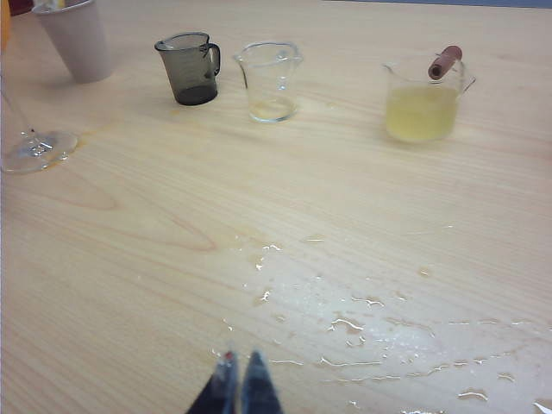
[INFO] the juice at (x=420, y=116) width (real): 6 centimetres.
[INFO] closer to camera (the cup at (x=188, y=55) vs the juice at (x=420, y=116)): The juice.
